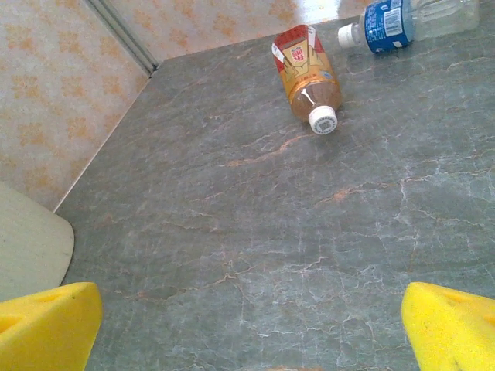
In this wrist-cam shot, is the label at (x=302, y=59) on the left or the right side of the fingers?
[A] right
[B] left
A
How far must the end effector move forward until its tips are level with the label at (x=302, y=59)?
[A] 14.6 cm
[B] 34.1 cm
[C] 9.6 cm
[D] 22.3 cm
B
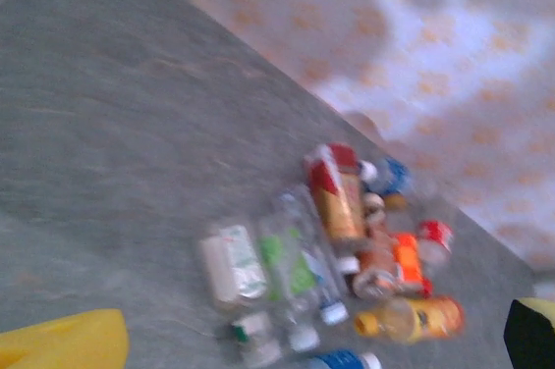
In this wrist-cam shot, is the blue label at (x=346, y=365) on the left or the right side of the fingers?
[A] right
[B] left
A
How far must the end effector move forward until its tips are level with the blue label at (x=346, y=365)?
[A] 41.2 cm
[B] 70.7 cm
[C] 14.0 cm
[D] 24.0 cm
D
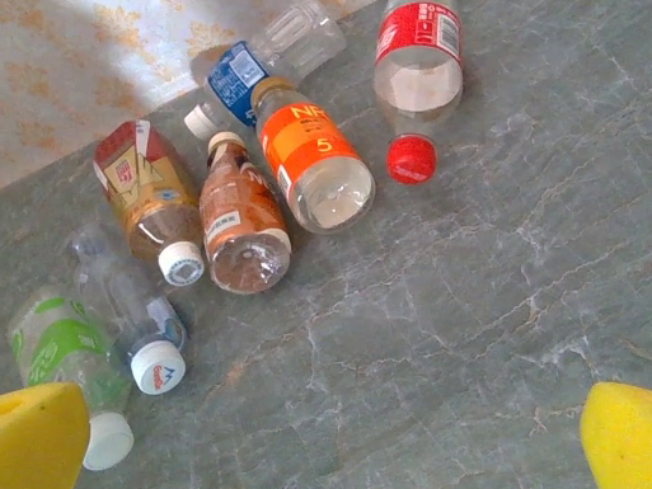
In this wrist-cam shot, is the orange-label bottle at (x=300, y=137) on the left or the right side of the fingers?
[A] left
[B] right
A
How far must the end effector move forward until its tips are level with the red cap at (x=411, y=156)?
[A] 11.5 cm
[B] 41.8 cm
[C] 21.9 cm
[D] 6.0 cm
C
